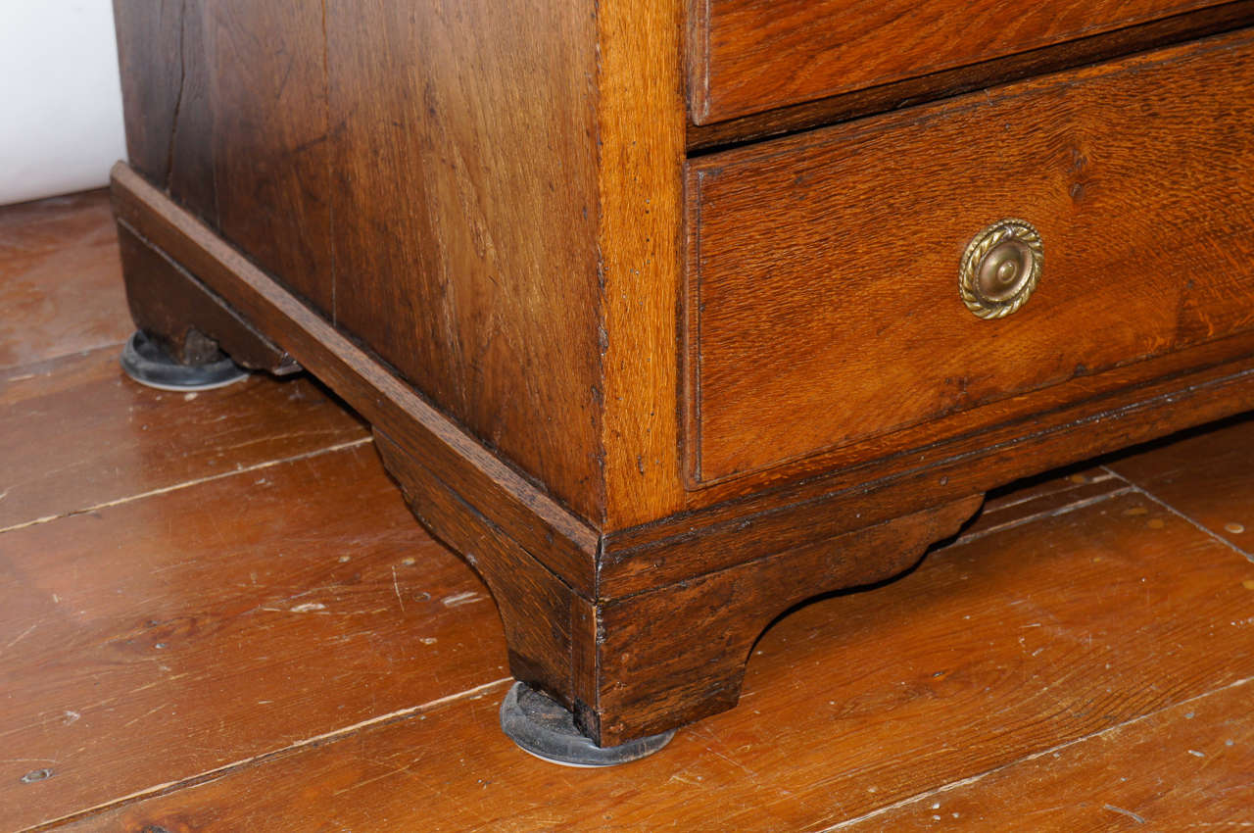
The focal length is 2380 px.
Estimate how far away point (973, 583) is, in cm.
127.2
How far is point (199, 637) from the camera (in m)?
1.231
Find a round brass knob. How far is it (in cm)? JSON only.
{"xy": [1001, 269], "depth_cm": 111.5}
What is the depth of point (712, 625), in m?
1.125
